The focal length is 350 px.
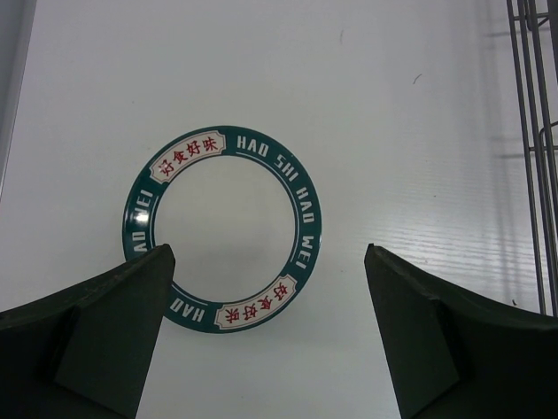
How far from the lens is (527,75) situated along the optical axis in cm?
29.0

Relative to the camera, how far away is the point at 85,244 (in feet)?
1.116

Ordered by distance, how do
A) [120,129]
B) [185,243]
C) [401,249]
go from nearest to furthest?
[401,249] → [185,243] → [120,129]

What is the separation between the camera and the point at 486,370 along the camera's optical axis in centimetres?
6.1

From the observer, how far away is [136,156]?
0.343m

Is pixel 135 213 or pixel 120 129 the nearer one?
pixel 135 213

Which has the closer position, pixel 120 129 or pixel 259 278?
pixel 259 278

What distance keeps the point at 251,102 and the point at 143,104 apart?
0.371ft

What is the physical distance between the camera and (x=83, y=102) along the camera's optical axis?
0.362 m

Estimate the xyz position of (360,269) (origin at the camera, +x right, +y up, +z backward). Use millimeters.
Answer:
(70, -51, -293)

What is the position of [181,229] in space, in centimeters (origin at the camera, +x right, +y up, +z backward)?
(-9.0, -1.9, -32.0)

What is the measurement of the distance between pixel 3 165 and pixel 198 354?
11.39 inches

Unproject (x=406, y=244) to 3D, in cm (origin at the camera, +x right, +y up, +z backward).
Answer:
(10.8, -2.9, -29.0)

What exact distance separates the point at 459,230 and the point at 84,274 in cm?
34.5

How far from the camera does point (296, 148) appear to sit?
1.037 feet

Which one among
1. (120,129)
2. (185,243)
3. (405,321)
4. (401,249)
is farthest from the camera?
(120,129)

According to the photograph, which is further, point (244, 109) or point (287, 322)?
point (244, 109)

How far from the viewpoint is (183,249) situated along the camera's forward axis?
318 millimetres

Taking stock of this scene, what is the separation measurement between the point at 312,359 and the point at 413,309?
0.220 meters

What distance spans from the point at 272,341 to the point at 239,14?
313 millimetres

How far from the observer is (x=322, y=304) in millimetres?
295

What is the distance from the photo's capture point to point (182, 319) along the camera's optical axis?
30.1 centimetres

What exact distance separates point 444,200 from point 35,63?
44.2 centimetres
